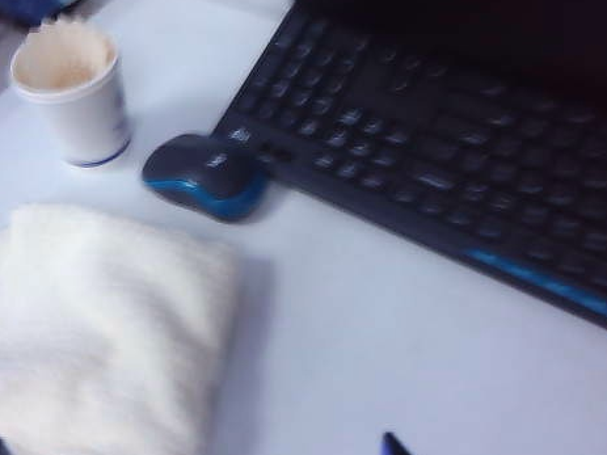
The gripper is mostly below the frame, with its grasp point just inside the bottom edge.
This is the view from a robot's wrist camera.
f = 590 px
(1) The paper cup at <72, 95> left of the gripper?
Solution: Yes
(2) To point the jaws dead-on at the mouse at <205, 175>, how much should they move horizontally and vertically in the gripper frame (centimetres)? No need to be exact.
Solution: 3 cm to the left, then 11 cm down
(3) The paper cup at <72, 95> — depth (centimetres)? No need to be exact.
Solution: 39 cm
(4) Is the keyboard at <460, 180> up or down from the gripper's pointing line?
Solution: Down
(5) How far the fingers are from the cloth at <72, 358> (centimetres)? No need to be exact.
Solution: 25 cm
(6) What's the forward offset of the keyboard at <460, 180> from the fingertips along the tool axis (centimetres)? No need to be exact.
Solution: 29 cm
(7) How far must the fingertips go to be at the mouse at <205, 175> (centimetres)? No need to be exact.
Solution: 32 cm
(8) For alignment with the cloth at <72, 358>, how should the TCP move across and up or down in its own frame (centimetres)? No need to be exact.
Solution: 10 cm to the left, then 16 cm down
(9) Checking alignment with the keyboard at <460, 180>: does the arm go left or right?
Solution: Right
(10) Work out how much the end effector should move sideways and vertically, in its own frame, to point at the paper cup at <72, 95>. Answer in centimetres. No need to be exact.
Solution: 12 cm to the left, then 6 cm down
